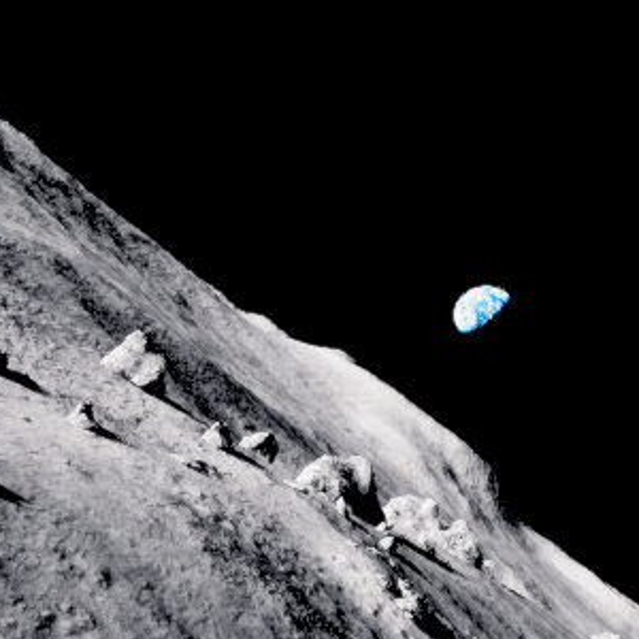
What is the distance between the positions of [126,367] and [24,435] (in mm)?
44793

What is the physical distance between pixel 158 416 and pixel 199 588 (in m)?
40.1

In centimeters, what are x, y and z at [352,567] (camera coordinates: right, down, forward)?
(179, 1369, 3531)

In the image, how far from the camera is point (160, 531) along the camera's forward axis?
19.1 m

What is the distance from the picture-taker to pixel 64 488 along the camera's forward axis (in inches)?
674

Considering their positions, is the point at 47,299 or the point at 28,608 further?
the point at 47,299

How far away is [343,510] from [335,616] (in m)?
34.2

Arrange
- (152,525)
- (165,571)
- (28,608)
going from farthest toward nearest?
1. (152,525)
2. (165,571)
3. (28,608)

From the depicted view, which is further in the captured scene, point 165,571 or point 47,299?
point 47,299

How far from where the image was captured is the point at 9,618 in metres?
9.24

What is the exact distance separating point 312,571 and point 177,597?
16.4 meters

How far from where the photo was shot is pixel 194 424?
2432 inches

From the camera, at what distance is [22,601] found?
9.97 meters

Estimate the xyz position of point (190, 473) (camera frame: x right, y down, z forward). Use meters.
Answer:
(-7.10, 8.78, 36.73)

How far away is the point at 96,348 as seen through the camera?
7265cm

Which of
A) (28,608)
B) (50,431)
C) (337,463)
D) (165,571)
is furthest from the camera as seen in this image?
(337,463)

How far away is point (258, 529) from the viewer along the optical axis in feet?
102

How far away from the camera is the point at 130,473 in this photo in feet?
84.3

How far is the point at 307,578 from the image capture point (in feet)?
90.4

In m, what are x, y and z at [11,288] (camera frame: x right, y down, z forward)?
(-30.73, -2.32, 69.99)

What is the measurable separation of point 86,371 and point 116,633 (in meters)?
49.0

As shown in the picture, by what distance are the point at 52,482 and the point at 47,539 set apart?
413 centimetres
